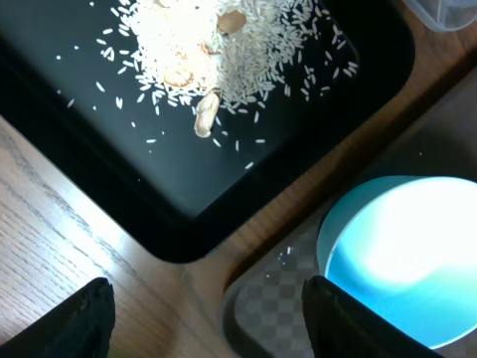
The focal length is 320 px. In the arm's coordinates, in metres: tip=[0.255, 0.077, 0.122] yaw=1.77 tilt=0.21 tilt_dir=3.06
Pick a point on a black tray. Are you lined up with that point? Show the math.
Black tray: at (180, 194)
Where the gripper would land: (193, 181)
Offset right in the image: about -0.009 m
Offset up in the image: about -0.009 m
Image right, in the arm's axes = (cos(yaw), sin(yaw)) = (cos(1.77), sin(1.77)) = (-0.198, 0.980)
Image up, in the arm's axes = (-sin(yaw), cos(yaw)) = (-0.980, -0.198)
Move = offset right * image right + offset up * image up = -0.009 * (-0.198, 0.980) + (-0.009) * (-0.980, -0.198) = (0.011, -0.007) m
Goal = tip + move = (0.255, 0.077) + (0.011, -0.007) = (0.266, 0.070) m
Distance to move = sqrt(0.011^2 + (-0.007)^2) = 0.013 m
Lined up (within 0.02 m)? 0.013 < 0.02, so yes
